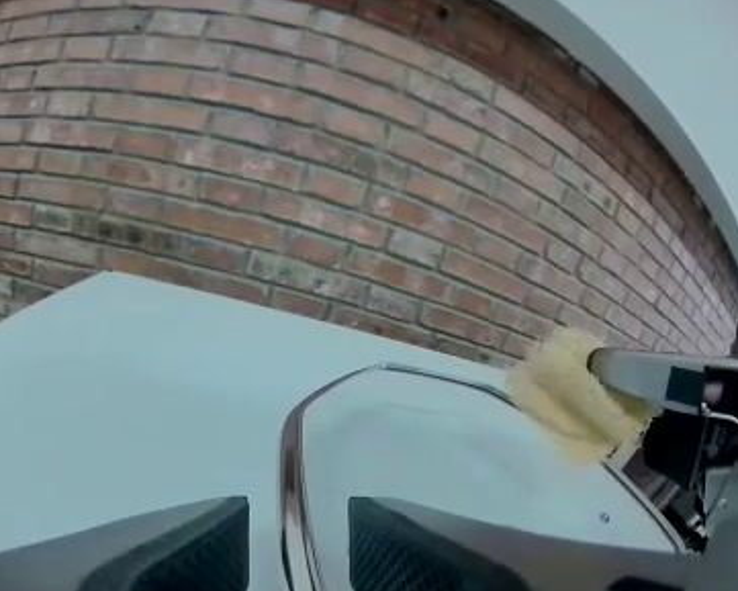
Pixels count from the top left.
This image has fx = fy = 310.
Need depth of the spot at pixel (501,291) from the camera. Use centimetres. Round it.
Approx. 70 cm.
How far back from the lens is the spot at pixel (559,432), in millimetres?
Approx. 203 mm.
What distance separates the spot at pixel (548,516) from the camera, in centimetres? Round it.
Approx. 23 cm.
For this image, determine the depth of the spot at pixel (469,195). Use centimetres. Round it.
Approx. 62 cm.
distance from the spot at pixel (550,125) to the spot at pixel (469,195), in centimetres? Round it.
Approx. 26 cm.
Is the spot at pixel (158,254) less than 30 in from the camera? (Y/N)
Y.
